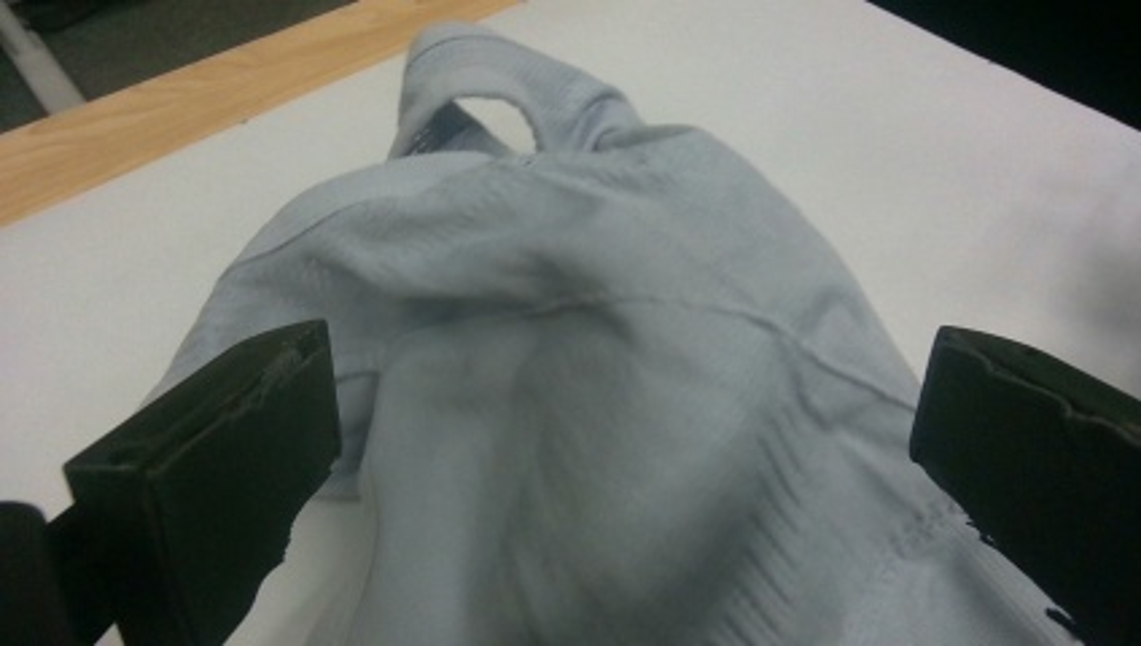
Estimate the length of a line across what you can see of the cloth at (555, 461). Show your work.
Actual size ≈ 18.6 cm
Edges: (319, 615), (848, 272)
Size in pixels = √((848 - 319)² + (615 - 272)²) = 630 px
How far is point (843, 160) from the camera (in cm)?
32.6
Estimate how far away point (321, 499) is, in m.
0.203
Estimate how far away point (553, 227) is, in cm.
13.6
